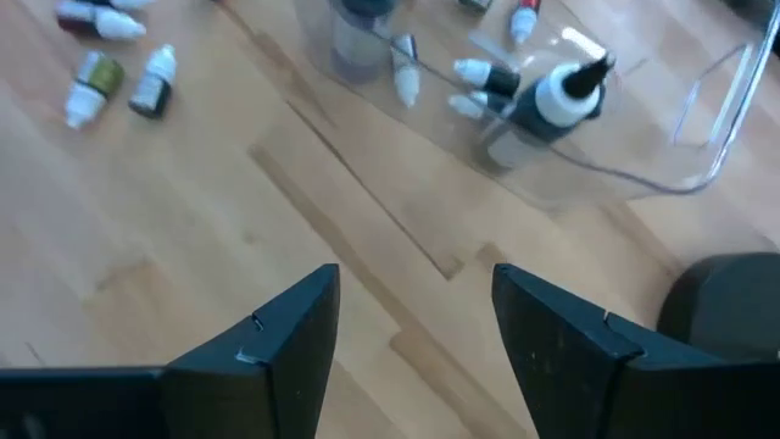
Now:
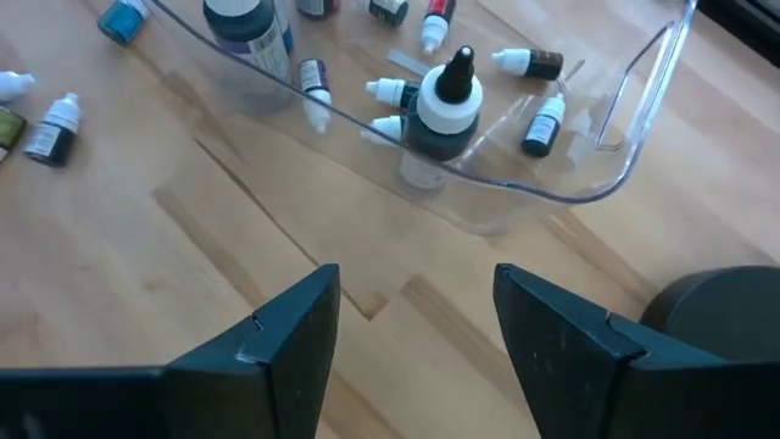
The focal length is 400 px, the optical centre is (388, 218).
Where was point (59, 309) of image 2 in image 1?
[166, 255]
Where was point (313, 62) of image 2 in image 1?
[407, 37]
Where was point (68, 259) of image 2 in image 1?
[171, 209]
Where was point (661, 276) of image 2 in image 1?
[688, 255]
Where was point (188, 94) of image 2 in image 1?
[278, 55]
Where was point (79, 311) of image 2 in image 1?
[185, 259]
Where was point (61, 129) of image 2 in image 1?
[162, 81]
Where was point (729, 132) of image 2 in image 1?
[754, 133]
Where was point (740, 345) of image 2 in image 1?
[751, 316]
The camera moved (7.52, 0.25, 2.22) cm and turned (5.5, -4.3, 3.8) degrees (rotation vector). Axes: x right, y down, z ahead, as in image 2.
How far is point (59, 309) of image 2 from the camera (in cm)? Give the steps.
Match in image 1: (166, 255)
Lens distortion: small
Without the rotation = (166, 255) rotated by (-5.5, 4.3, -3.8) degrees = (205, 305)
Shift in x = 205 - 59 = 146 px
Pixels from centre = 205 - 388 = -183 px
Depth = (focal length * move right - pixels from centre * move ahead) / shift = (400 * 7.52 - (-183) * 2.22) / 146 = (3008 - (-406.26)) / 146 = 3414.26 / 146 = 23.4 cm
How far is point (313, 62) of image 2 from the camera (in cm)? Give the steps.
Match in image 1: (407, 37)
Lens distortion: small
Without the rotation = (407, 37) rotated by (-5.5, 4.3, -3.8) degrees = (426, 79)
Shift in x = 426 - 313 = 113 px
Pixels from centre = 426 - 388 = 38 px
Depth = (focal length * move right - pixels from centre * move ahead) / shift = (400 * 7.52 - 38 * 2.22) / 113 = (3008 - 84.36) / 113 = 2923.64 / 113 = 25.9 cm
